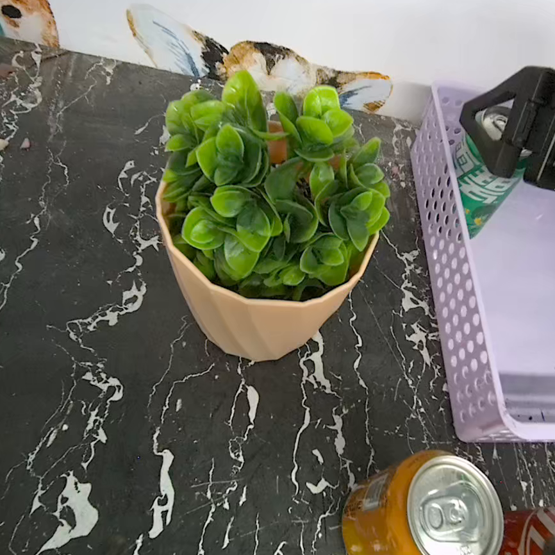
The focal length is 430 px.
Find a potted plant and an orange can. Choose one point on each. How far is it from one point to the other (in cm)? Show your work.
Potted plant: at (273, 193), depth: about 24.0 cm
Orange can: at (423, 516), depth: about 21.8 cm
Difference in the image plane: about 17.8 cm
Depth difference = 24.0 - 21.8 = 2.2 cm
Distance = sqrt(difference in the image plane^2 + depth difference^2) = sqrt(17.8^2 + 2.2^2) = 17.9 cm
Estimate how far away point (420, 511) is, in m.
0.219
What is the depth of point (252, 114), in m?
0.235
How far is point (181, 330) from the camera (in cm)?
34.6
